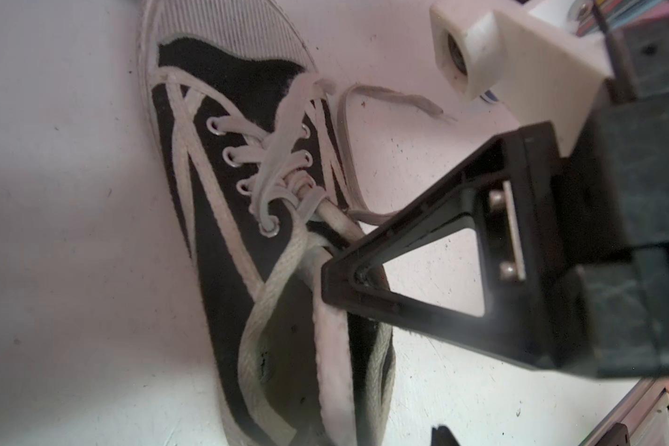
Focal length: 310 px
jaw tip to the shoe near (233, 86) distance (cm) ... 15.3
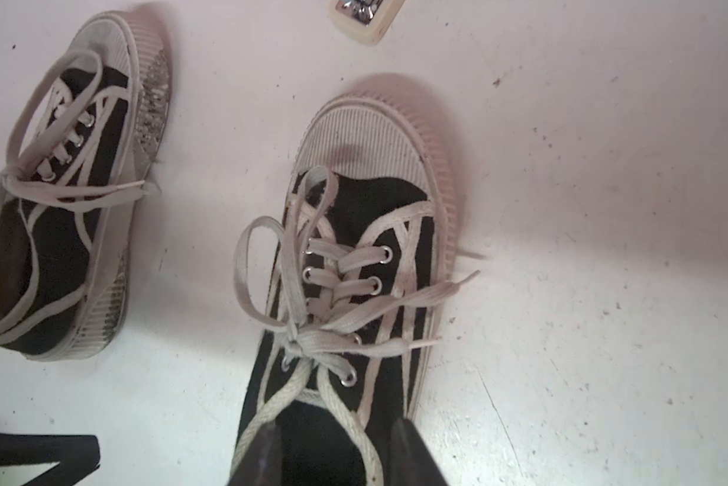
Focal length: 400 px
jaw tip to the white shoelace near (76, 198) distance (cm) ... 25.2
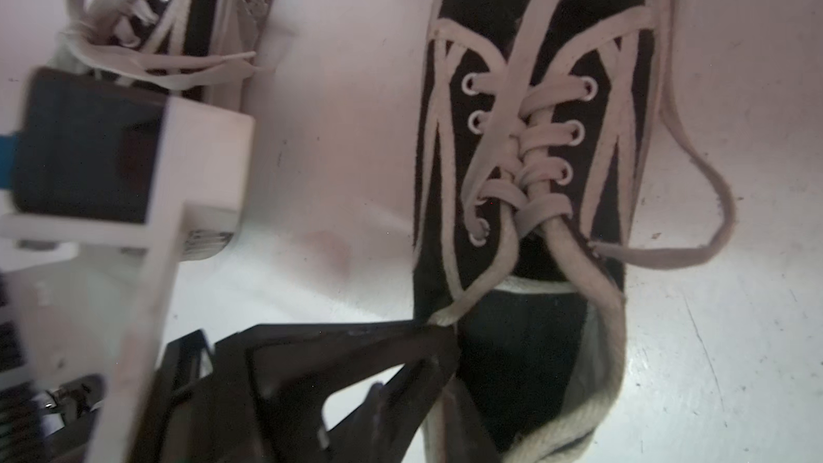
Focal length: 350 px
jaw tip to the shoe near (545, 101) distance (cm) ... 9.8
